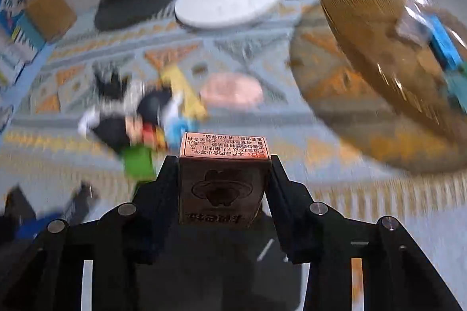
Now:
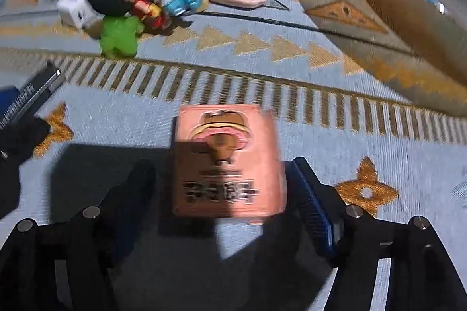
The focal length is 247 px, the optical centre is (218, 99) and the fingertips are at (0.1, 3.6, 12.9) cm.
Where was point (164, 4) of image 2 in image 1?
[166, 134]
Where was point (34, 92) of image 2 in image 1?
[76, 212]
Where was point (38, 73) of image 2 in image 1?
[76, 195]
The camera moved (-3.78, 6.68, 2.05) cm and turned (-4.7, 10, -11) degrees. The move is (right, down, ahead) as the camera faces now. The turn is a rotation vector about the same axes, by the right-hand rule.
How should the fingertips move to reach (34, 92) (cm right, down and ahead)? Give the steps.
Match in image 1: (76, 212)
Lens distortion: too large to triangulate
Depth by eye ≈ 14.0 cm
Right of the camera ≈ -13.1 cm
Down from the camera ≈ -0.5 cm
From the fingertips = (right, down, depth) - fingertips = (-13.1, -0.5, 14.0) - (0.1, 3.6, 12.9) = (-13.2, -4.1, 1.1) cm
Is that point where the fingertips would close? no
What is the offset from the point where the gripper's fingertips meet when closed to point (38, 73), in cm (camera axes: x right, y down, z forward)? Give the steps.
Match in image 1: (76, 195)
Lens distortion: too large to triangulate
Depth by eye ≈ 14.8 cm
Right of the camera ≈ -13.5 cm
Down from the camera ≈ -2.0 cm
From the fingertips = (right, down, depth) - fingertips = (-13.5, -2.0, 14.8) - (0.1, 3.6, 12.9) = (-13.6, -5.6, 1.9) cm
Is that point where the fingertips would close? no
